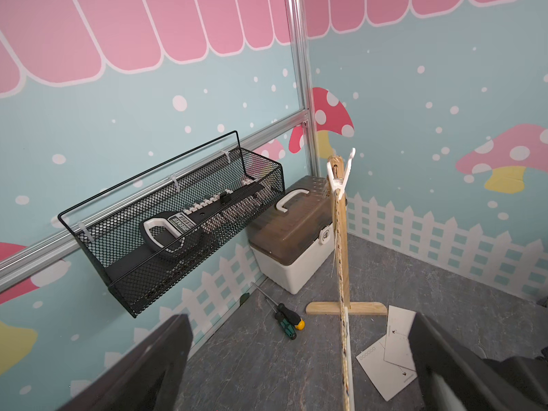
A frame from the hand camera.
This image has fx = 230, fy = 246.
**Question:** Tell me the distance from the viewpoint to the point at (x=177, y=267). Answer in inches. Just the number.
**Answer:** 16.1

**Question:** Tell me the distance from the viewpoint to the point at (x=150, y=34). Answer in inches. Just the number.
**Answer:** 18.1

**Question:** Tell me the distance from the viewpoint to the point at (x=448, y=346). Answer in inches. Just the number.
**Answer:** 2.8

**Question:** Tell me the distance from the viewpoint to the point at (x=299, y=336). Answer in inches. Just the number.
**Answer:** 24.4

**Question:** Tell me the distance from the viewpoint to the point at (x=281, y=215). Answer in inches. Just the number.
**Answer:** 27.1

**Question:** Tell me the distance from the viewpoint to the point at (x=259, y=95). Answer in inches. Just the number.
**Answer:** 26.0

